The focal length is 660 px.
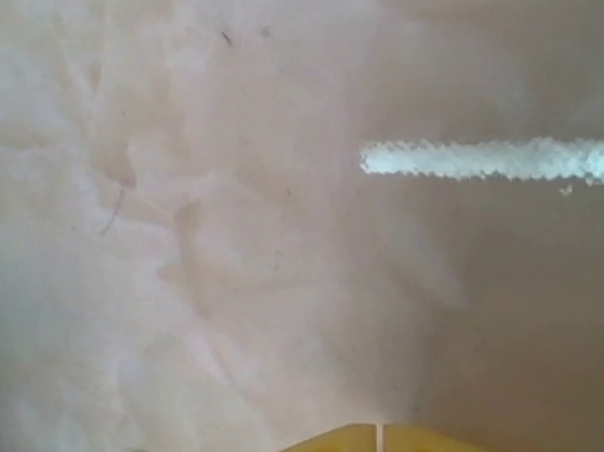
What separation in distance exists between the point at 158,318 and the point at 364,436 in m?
0.06

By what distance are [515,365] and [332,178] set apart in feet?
0.12

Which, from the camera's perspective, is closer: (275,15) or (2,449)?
(275,15)

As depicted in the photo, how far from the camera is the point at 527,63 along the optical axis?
0.255ft

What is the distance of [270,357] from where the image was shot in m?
0.12

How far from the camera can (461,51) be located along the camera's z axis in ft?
0.27

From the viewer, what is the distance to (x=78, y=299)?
15.0 cm

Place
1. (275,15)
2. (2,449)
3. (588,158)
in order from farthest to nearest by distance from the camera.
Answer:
1. (2,449)
2. (275,15)
3. (588,158)

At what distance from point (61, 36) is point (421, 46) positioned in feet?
0.27

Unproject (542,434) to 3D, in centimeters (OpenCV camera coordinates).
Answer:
(3.2, 2.8, 8.6)

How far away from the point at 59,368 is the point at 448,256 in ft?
0.35

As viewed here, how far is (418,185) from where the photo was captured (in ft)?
0.30

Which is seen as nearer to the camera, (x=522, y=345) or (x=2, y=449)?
(x=522, y=345)

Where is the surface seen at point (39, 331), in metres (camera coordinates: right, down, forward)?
(-0.061, 0.025, 0.163)

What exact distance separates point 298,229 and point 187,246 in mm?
27

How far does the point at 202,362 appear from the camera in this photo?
0.13m

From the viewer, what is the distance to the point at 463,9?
82 millimetres

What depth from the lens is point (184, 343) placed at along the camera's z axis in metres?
0.13

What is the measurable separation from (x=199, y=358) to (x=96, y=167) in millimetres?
43

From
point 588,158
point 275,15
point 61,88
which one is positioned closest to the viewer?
point 588,158

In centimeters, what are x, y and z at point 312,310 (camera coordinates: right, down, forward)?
(0.2, 1.3, 10.8)

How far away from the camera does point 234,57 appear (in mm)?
108

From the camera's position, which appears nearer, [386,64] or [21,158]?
[386,64]
